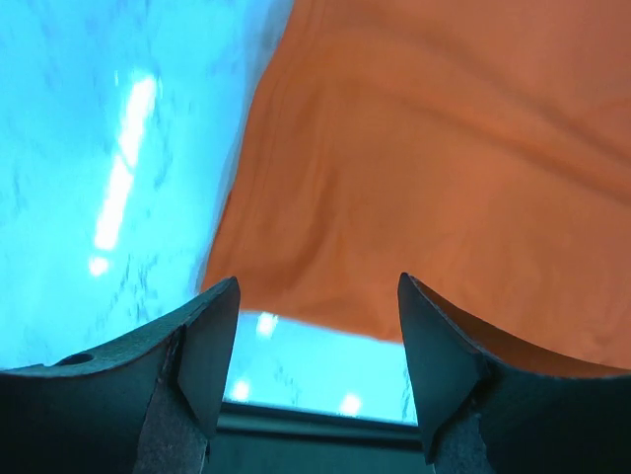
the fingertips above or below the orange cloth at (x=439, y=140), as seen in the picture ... below
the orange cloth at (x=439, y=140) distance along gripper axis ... 0.131 meters
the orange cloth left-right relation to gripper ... right
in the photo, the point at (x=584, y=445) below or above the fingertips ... below
